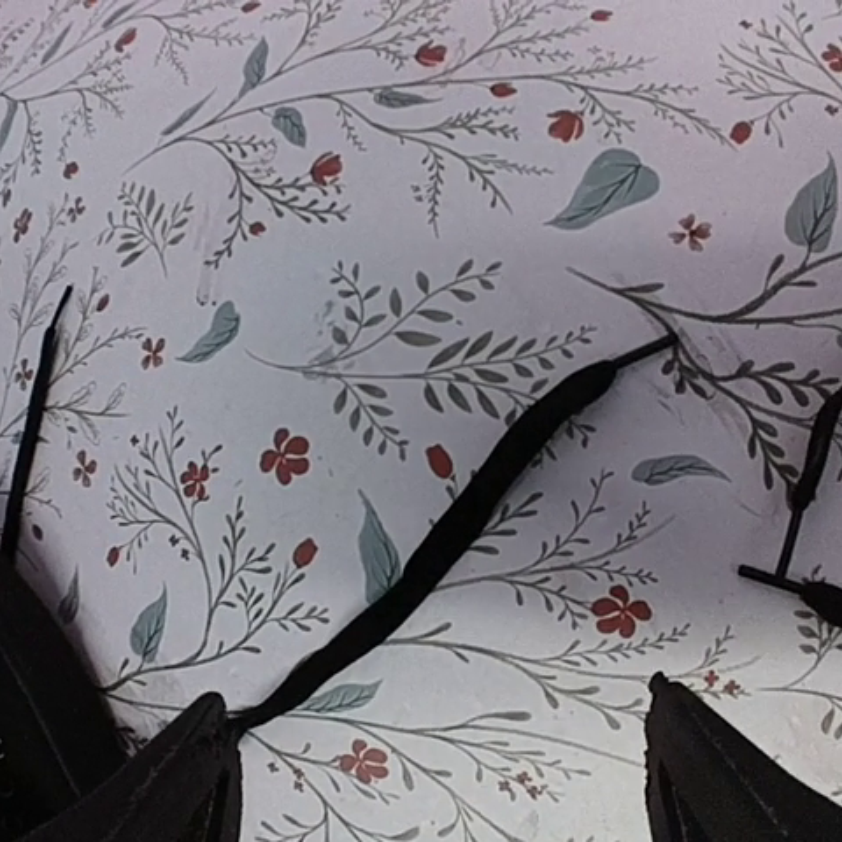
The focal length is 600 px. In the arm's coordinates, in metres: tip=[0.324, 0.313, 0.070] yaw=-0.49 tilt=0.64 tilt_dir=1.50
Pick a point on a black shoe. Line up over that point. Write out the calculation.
Black shoe: pixel (23, 723)
Spot straight below the gripper: (508, 643)
Offset right in the picture ≈ -0.167 m
Offset up in the picture ≈ -0.044 m
Picture right, in the arm's axes = (cos(yaw), sin(yaw)) = (cos(-0.49), sin(-0.49)) = (0.882, -0.471)
Picture up, in the arm's axes = (-sin(yaw), cos(yaw)) = (0.471, 0.882)
Move = offset right · picture right + offset up · picture up = -0.167 · (0.882, -0.471) + (-0.044) · (0.471, 0.882) = (-0.168, 0.040) m
Target = tip + move = (0.324, 0.313) + (-0.168, 0.040) = (0.156, 0.353) m
Length of the move = √((-0.168)² + 0.040²) = 0.173 m
Lined up before the move (within 0.02 m)? 0.173 ≥ 0.02, so no
